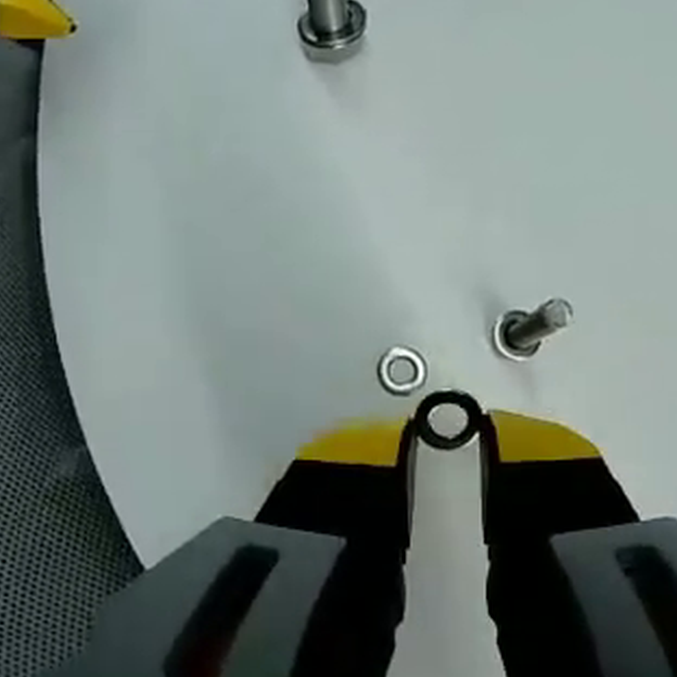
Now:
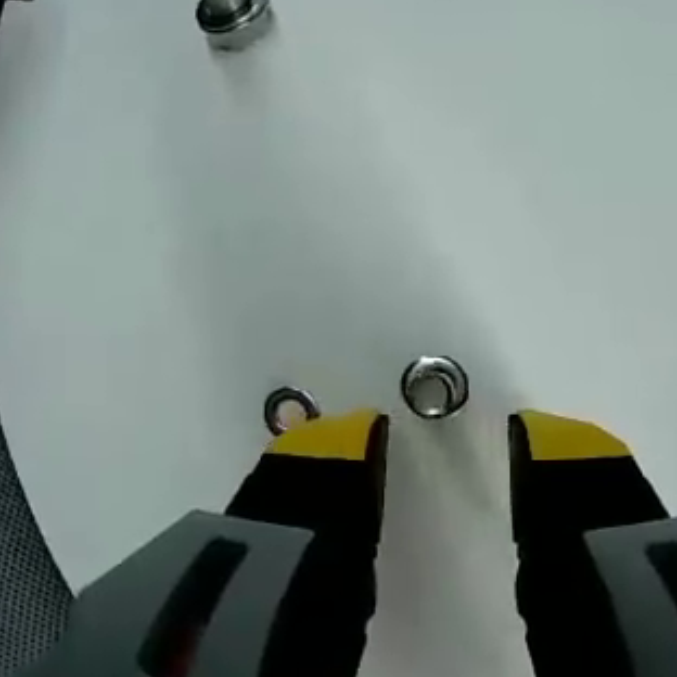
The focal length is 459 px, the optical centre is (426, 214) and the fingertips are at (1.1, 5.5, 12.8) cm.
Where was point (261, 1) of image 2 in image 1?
[359, 25]
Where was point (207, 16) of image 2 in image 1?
[310, 30]
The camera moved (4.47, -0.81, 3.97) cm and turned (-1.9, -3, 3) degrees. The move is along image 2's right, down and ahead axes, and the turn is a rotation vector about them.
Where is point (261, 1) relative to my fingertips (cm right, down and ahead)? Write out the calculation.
Same point in image 1: (359, 25)
Lens distortion: too large to triangulate
Depth ~ 18.0 cm
Right of the camera ~ -7.4 cm
Down from the camera ~ -9.6 cm
From the fingertips = (right, down, depth) - fingertips = (-7.4, -9.6, 18.0) - (1.1, 5.5, 12.8) = (-8.5, -15.1, 5.2) cm
Would closing now pinch that exact spot? no
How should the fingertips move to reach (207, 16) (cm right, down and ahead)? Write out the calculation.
Same point in image 1: (310, 30)
Lens distortion: too large to triangulate
Depth ~ 17.9 cm
Right of the camera ~ -10.1 cm
Down from the camera ~ -9.1 cm
From the fingertips = (right, down, depth) - fingertips = (-10.1, -9.1, 17.9) - (1.1, 5.5, 12.8) = (-11.2, -14.6, 5.1) cm
Would closing now pinch that exact spot? no
